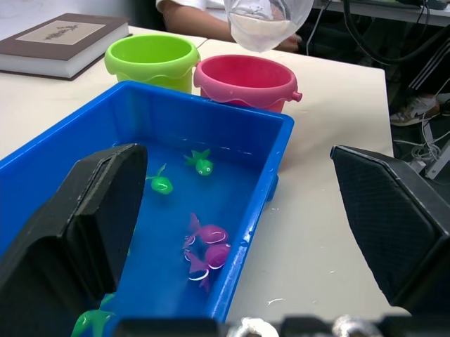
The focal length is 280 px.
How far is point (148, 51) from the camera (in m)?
0.39
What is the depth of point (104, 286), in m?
0.07
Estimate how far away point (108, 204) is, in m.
0.06
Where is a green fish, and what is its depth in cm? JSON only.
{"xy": [162, 184], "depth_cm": 27.3}
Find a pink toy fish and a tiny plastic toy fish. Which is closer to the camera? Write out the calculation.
Pink toy fish: at (211, 234), depth ~ 23.1 cm
Tiny plastic toy fish: at (204, 166), depth ~ 29.5 cm
Compare the depths: 23.1 < 29.5
Closer: pink toy fish
